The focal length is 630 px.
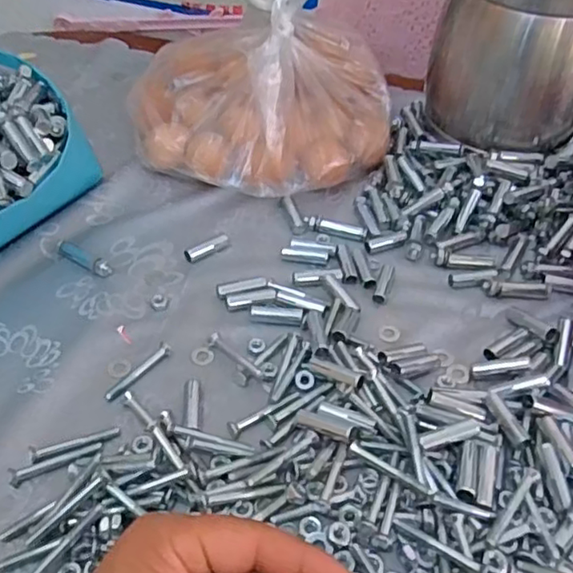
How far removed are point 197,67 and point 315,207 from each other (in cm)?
17.8

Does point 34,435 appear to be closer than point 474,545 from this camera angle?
No

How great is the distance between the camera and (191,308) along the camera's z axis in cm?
48.6

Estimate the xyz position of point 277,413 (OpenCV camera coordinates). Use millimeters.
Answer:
(-6, 84, 417)

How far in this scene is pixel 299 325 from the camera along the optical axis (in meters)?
0.471

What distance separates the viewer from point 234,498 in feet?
1.206

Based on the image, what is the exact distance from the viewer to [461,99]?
1.997 feet

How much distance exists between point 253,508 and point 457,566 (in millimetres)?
117

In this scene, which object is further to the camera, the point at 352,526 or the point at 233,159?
the point at 233,159

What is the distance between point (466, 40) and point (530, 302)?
25.0cm

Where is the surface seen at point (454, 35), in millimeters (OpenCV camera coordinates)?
(155, -231, 581)

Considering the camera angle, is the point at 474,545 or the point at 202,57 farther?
the point at 202,57

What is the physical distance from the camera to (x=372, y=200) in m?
0.582

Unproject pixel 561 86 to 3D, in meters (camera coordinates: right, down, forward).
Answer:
(0.252, -0.183, 0.583)

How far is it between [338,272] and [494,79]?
0.251m

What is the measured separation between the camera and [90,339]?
45.8 centimetres

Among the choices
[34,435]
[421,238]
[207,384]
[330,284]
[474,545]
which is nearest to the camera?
[474,545]

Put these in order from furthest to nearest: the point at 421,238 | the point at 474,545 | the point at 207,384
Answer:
the point at 421,238 → the point at 207,384 → the point at 474,545

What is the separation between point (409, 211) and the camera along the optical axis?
57.3 cm

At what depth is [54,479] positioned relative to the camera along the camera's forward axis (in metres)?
0.378

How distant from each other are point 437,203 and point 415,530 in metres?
0.305

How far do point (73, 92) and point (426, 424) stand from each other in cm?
55.0

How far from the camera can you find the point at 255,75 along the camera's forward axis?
0.532 metres
